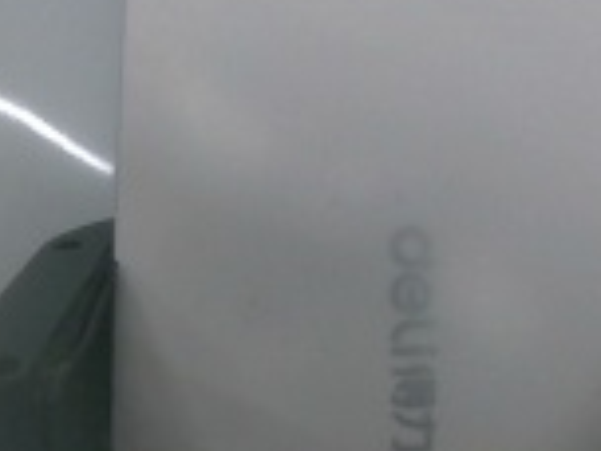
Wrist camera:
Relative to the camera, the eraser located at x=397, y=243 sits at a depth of 86 mm.
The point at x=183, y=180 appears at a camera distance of 88 mm.
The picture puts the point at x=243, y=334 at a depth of 86 mm.
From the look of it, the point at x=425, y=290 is 86 mm from the camera.
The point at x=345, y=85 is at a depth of 88 mm.
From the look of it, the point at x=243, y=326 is 86 mm from the camera.
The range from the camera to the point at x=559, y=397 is 85 mm.
